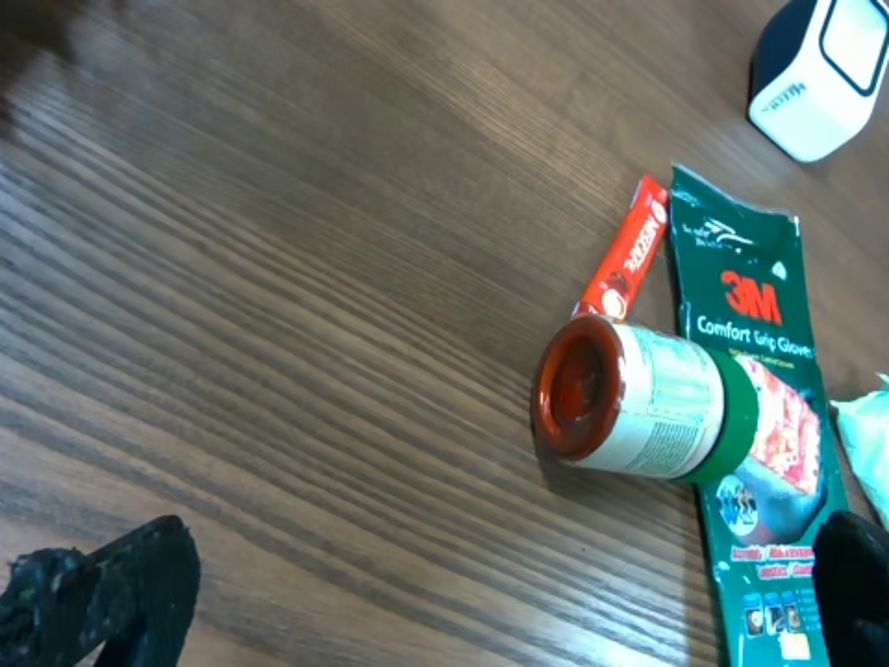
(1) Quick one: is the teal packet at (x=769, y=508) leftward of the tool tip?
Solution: no
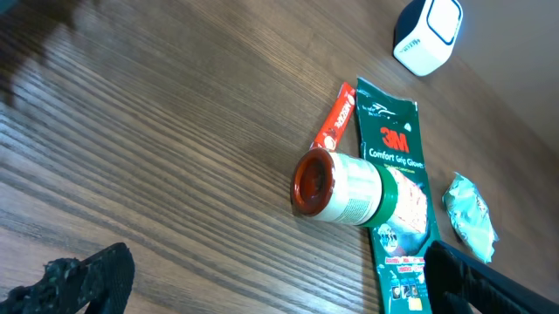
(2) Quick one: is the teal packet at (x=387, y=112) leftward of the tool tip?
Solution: no
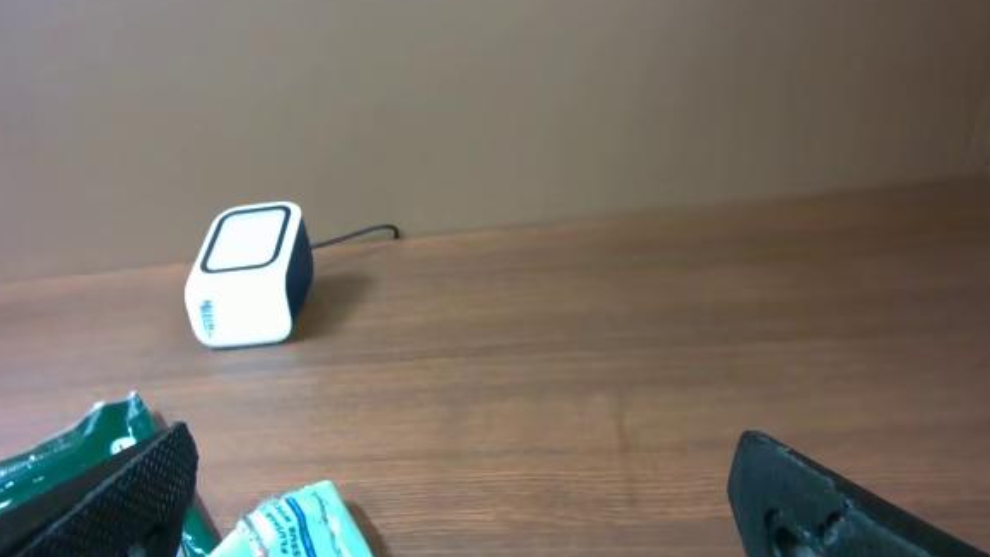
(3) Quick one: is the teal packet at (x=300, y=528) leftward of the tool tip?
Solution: yes
